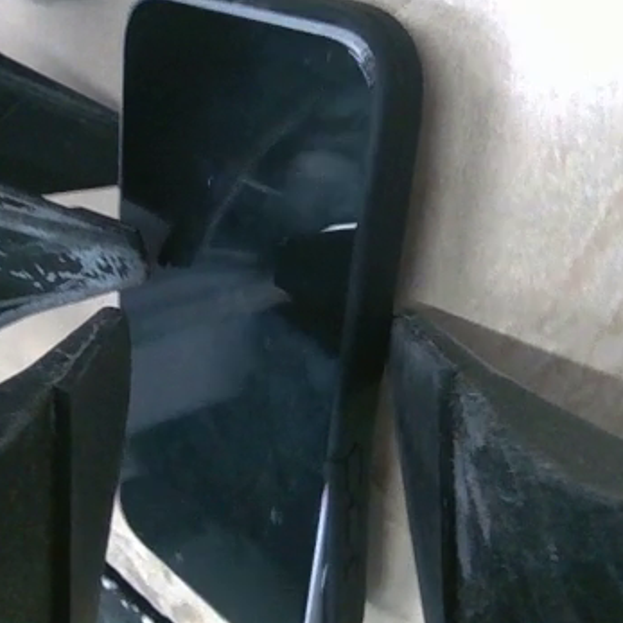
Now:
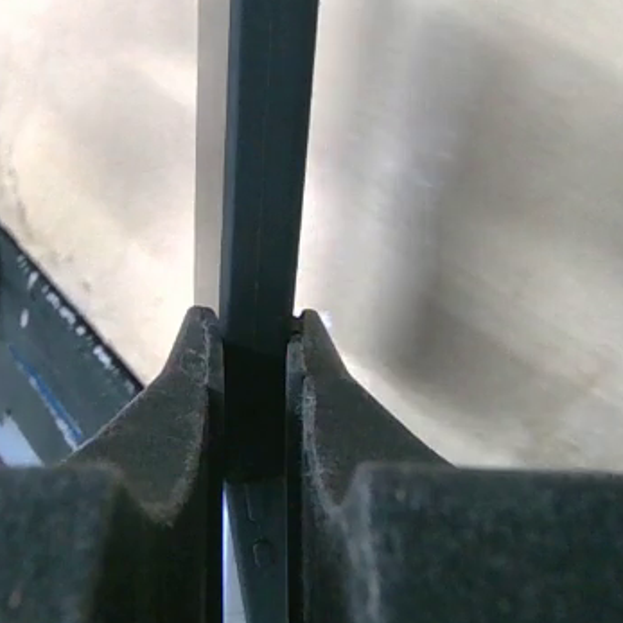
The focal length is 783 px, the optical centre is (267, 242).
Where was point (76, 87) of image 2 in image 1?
out of view
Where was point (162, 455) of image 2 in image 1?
on the gripper
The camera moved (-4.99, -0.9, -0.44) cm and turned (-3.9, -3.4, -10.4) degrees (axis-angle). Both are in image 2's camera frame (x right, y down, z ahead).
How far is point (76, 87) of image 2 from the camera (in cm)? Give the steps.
In image 1: out of view, so can't triangulate
Estimated depth: about 34.2 cm
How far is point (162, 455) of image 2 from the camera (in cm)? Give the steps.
In image 1: it moves with the camera, so can't triangulate
Estimated depth: about 8.0 cm
